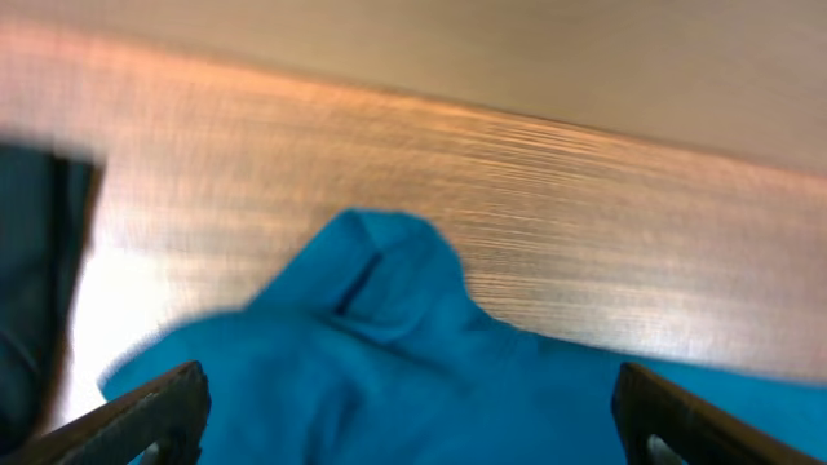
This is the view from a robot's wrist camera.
Operator: What's the sideways correction so the jaws line up with the dark garment at (44, 181)? [inches]
Robot: 5.9 in to the left
Operator: How much more must the gripper move forward for its fingers to be level with the dark garment at (44, 181)? [inches]
Robot: roughly 3.5 in
